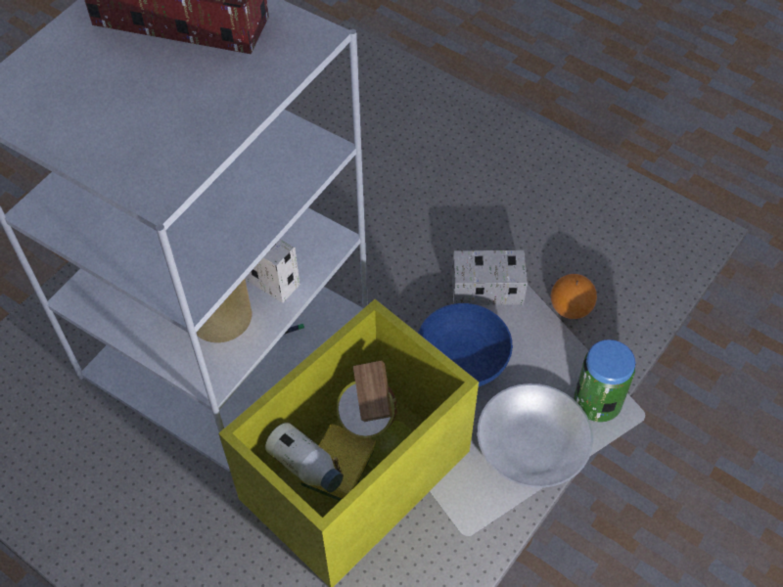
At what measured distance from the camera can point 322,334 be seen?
1748 mm

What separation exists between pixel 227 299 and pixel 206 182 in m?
0.31

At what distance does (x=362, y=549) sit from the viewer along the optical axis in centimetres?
151.5

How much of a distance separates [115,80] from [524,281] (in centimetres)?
77.7

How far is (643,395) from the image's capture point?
2.63 metres

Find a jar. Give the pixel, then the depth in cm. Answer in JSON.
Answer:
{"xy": [605, 380], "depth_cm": 155.8}

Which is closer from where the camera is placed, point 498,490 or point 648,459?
point 498,490

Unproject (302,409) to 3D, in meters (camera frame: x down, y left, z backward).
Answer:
(0.169, 0.129, -1.541)

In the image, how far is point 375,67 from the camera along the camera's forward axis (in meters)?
2.12

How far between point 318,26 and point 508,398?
2.226 feet

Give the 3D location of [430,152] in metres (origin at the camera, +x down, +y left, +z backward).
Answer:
(-0.267, -0.073, -1.988)

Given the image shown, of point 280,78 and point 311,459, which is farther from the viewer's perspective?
point 311,459

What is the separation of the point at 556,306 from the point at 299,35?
695 millimetres

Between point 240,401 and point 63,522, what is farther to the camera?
point 240,401

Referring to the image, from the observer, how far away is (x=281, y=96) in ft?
3.97

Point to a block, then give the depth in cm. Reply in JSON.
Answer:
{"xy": [372, 391], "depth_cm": 148.8}

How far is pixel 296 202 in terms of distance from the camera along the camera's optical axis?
138.4 cm

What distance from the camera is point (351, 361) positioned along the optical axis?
1571mm

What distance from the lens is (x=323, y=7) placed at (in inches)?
135.50
